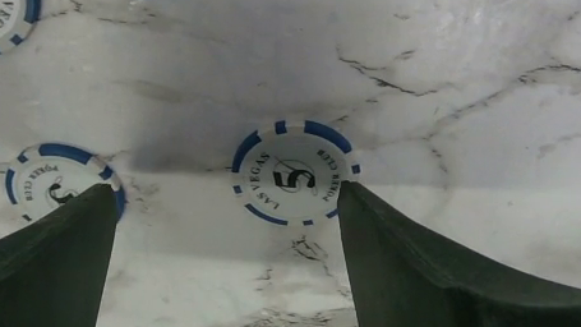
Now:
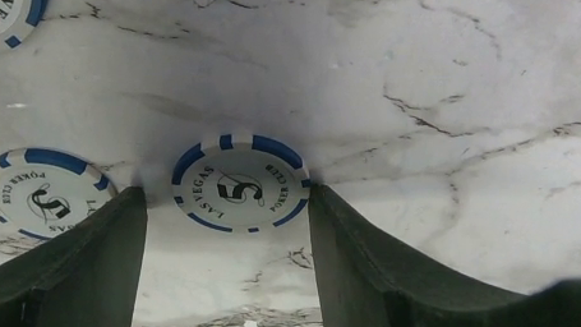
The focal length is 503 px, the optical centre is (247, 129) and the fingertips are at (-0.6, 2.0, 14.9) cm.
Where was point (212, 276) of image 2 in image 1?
[225, 275]
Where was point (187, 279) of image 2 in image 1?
[202, 279]
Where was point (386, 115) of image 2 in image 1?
[347, 79]
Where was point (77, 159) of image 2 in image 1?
[83, 151]
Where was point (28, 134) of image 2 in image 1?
[40, 130]
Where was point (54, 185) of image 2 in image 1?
[65, 178]
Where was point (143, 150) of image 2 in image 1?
[138, 137]
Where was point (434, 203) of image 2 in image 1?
[423, 174]
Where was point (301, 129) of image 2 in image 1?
[272, 102]
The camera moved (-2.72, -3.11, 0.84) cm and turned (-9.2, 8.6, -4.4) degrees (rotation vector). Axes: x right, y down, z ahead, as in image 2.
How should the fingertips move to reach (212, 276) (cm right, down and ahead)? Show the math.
Match in image 1: (225, 275)
Lens distortion: small
With the camera's turn undone = (225, 275) rotated by (9.2, -8.6, 4.4) degrees = (142, 188)
Parallax in y = 188 - 276 = -88 px
Pixels from centre = 188 - 129 = 59 px
Depth = (focal length · move down - pixels from centre · move ahead) / parallax = (503 · (-3.11) - 59 · 0.84) / (-88) = (-1564.33 - 49.56) / (-88) = -1613.89 / (-88) = 18.3 cm
Right of the camera = (x - centre x) · depth / focal length = (212 - 247) · 18.3 / 503 = -1.3 cm
Down from the camera = (y - centre y) · depth / focal length = (276 - 129) · 18.3 / 503 = 5.3 cm
From the fingertips = (right, down, depth) - fingertips = (-1.3, 5.3, 18.3) - (-0.6, 2.0, 14.9) = (-0.7, 3.3, 3.4) cm
If I closed now, would that point be between the fingertips? no
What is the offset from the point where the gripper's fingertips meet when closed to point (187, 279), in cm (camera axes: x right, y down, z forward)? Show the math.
Match in image 1: (202, 279)
Lens distortion: small
With the camera's turn undone = (202, 279) rotated by (9.2, -8.6, 4.4) degrees = (119, 190)
Parallax in y = 190 - 279 = -89 px
Pixels from centre = 190 - 129 = 61 px
Depth = (focal length · move down - pixels from centre · move ahead) / parallax = (503 · (-3.11) - 61 · 0.84) / (-89) = (-1564.33 - 51.24) / (-89) = -1615.57 / (-89) = 18.2 cm
Right of the camera = (x - centre x) · depth / focal length = (187 - 247) · 18.2 / 503 = -2.2 cm
Down from the camera = (y - centre y) · depth / focal length = (279 - 129) · 18.2 / 503 = 5.4 cm
From the fingertips = (right, down, depth) - fingertips = (-2.2, 5.4, 18.2) - (-0.6, 2.0, 14.9) = (-1.6, 3.4, 3.3) cm
If I closed now, would that point be between the fingertips? no
